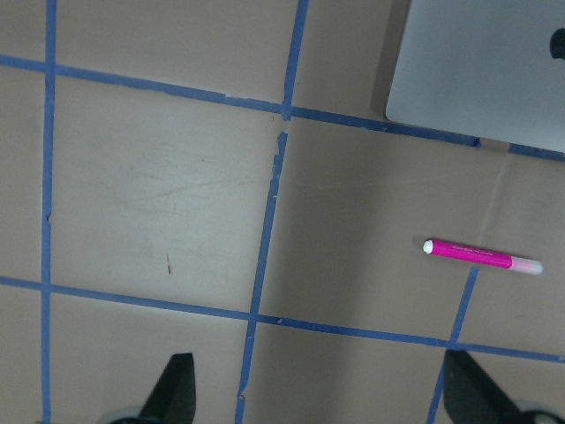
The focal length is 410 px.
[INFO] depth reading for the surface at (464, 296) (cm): 47.5
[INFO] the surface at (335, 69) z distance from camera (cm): 41.0
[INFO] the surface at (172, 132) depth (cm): 42.7
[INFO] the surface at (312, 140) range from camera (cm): 42.9
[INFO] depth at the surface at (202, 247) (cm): 46.1
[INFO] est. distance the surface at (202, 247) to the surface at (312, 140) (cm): 17.0
